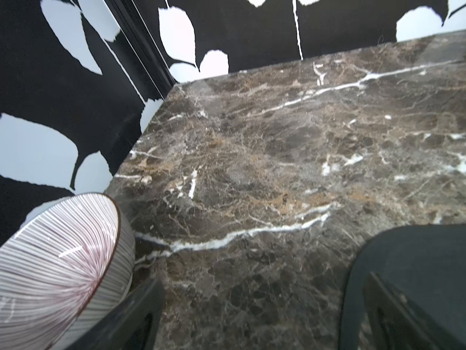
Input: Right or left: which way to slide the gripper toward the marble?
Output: Right.
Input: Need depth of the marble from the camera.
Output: 22.7 cm.
